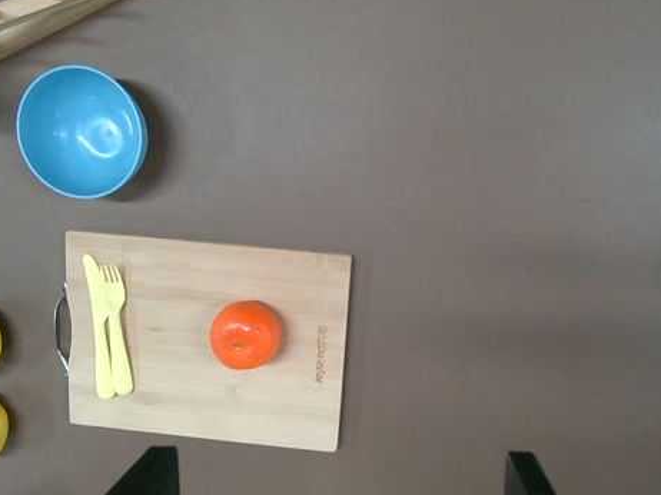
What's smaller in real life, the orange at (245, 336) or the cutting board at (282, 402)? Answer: The orange
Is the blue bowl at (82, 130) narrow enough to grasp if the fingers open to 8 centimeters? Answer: No
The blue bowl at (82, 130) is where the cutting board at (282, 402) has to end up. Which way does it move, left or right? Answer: Left
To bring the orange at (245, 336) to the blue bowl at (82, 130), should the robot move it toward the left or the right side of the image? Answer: Left
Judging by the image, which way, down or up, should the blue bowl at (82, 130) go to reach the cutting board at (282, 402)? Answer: Down
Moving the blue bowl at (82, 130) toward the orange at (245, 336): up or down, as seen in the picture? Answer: Down
